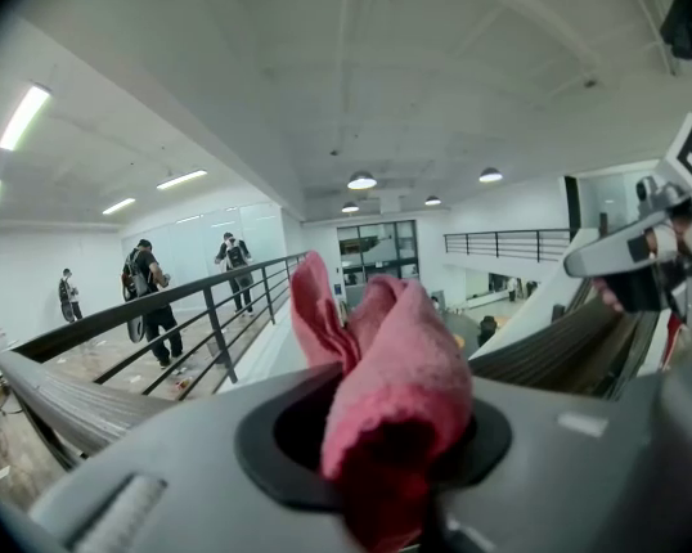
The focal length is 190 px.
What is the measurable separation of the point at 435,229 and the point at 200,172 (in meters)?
8.214

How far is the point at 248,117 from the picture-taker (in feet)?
5.704

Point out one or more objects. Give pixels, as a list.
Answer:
- handrail [61,399]
- cloth [389,386]

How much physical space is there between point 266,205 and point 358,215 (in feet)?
12.881

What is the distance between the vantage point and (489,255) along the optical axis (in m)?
5.261

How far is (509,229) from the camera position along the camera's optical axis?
14.012 feet

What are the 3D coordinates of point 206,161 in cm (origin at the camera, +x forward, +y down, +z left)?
(353.7, -258.2, 326.0)

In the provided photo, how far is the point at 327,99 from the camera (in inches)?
101.39

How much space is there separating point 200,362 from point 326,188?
6324mm

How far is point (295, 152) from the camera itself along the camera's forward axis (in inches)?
160.90

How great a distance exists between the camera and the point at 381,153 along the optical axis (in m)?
4.630

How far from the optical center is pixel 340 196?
7099mm

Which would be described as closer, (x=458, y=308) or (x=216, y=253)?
(x=216, y=253)

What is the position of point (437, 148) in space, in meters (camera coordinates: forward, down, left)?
(4.271, -3.485, -2.447)

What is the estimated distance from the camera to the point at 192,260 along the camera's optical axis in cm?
422.8

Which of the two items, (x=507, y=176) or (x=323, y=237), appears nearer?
(x=507, y=176)

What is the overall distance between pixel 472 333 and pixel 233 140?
778.9 cm

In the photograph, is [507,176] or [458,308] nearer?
[507,176]
